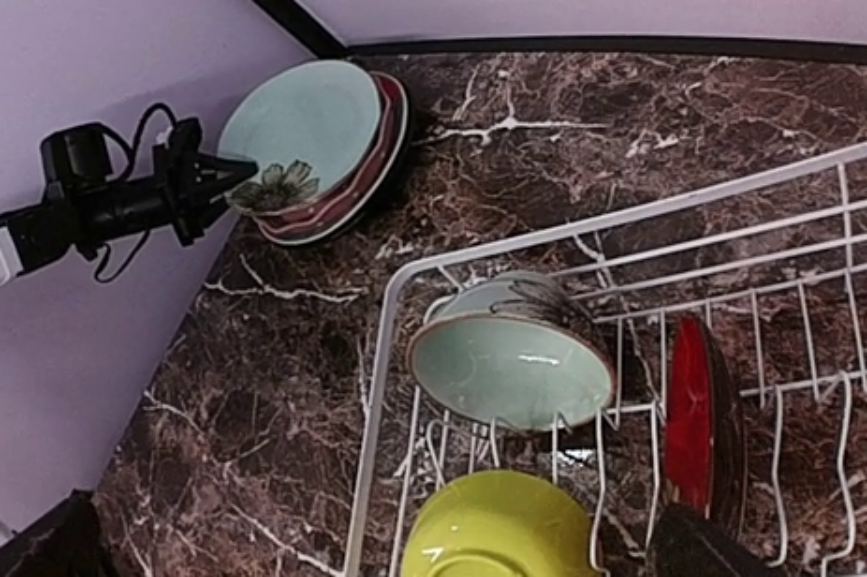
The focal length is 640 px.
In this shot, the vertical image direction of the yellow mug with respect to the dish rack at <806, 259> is down.
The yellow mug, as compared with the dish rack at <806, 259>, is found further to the left in the image.
